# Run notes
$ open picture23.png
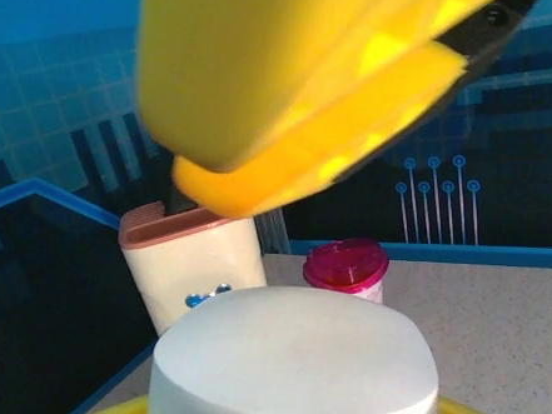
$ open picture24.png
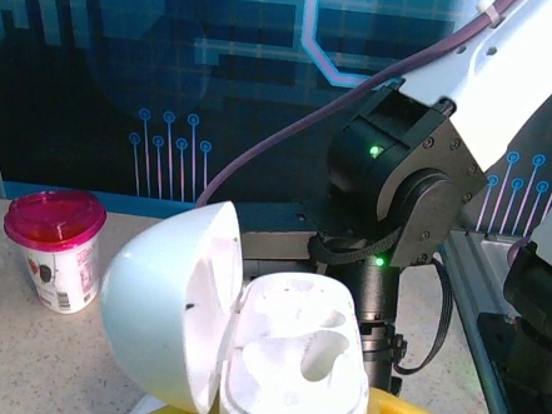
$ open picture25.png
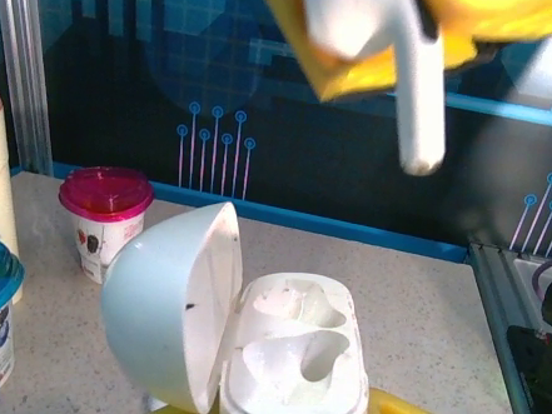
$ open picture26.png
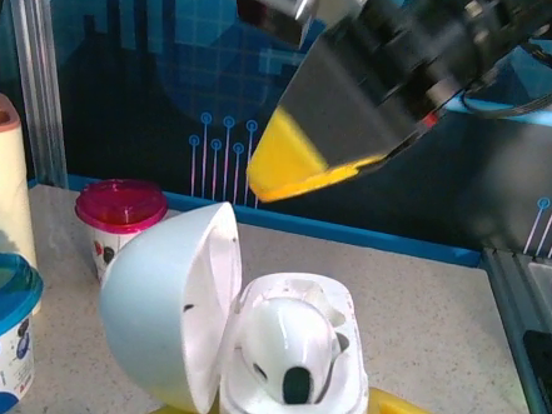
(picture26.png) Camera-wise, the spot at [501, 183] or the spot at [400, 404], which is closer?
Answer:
The spot at [400, 404]
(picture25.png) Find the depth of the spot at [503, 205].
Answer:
71.6 cm
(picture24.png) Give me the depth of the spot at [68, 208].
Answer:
49.6 cm
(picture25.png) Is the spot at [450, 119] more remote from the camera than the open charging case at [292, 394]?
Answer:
Yes
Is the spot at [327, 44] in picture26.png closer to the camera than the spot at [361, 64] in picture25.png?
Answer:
No
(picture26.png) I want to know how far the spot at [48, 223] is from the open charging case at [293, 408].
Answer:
69.9 cm
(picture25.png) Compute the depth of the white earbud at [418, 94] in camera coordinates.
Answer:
6.6 cm
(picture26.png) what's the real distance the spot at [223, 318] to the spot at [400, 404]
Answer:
3.2 cm
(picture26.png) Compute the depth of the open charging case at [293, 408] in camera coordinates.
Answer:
5.9 cm
